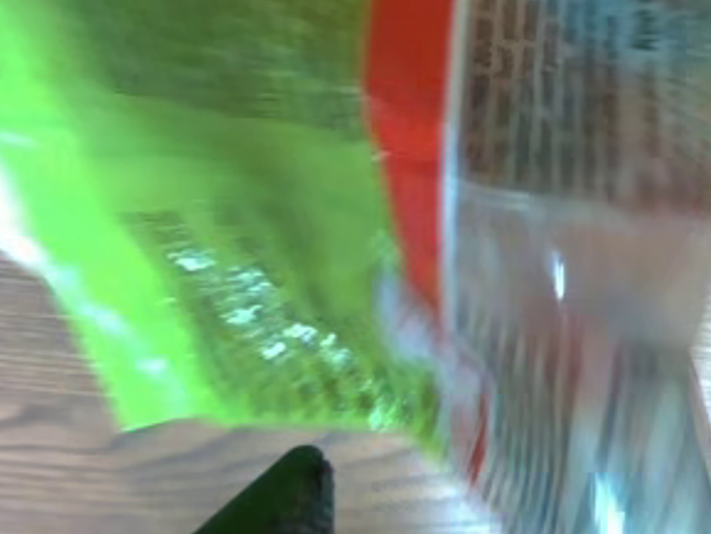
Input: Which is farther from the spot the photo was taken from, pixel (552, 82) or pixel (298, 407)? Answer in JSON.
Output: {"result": "pixel (298, 407)"}
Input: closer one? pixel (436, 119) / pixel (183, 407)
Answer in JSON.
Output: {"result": "pixel (436, 119)"}
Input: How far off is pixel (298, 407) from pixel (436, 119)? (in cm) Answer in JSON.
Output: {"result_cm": 12.0}
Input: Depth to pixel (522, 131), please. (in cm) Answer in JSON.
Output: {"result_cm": 18.5}
